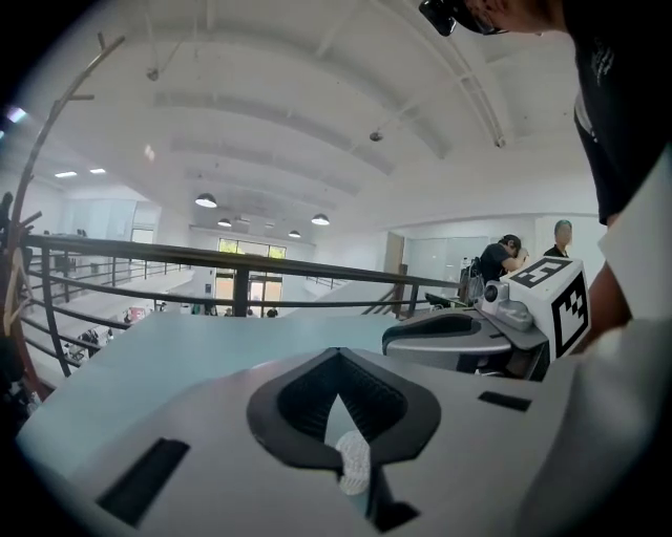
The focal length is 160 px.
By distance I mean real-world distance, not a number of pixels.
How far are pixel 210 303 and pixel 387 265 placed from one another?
181.62 inches

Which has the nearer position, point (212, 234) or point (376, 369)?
point (376, 369)

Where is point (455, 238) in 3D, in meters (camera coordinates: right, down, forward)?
(3.533, -0.916, 4.075)

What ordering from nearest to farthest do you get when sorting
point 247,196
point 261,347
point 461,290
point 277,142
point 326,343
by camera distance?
point 261,347
point 326,343
point 461,290
point 277,142
point 247,196

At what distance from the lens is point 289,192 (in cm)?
493.0

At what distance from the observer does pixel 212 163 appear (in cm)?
320.3

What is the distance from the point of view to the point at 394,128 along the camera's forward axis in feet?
7.912

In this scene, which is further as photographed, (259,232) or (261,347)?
(259,232)

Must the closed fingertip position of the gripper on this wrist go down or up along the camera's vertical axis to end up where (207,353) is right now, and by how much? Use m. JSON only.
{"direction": "down", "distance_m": 0.184}

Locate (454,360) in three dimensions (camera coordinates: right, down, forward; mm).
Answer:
(87, 68, 93)

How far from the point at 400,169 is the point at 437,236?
2.342 m

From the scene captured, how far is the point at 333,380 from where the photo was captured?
0.303 feet

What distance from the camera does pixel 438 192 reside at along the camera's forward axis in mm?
2869

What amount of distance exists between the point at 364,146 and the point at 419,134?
4.197 ft

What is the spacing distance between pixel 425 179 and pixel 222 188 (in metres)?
5.859

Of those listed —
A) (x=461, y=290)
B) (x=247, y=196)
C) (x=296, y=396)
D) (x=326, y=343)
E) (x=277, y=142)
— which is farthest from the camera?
(x=247, y=196)

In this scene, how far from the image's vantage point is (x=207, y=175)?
353.0cm

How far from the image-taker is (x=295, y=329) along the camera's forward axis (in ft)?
2.067

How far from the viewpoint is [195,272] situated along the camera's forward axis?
462.2 centimetres

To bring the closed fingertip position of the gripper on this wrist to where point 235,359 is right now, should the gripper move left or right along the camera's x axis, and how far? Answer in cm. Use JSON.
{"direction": "left", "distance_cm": 28.5}

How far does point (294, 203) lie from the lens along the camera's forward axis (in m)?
5.508

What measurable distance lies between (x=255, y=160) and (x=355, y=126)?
105.34 inches

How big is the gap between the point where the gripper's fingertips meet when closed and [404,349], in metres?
0.048

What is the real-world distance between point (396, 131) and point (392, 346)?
12.636ft

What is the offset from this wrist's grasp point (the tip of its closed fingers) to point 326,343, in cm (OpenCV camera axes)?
(-4.9, 22.0, 43.8)

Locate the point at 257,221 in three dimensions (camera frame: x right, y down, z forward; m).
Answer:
(-3.118, -1.862, 5.715)
